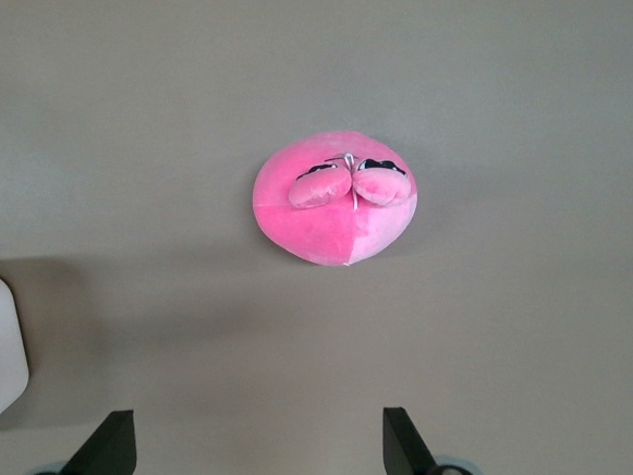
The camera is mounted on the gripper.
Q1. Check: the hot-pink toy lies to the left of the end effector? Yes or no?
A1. no

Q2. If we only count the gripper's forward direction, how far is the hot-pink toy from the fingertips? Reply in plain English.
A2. That'd be 235 mm.

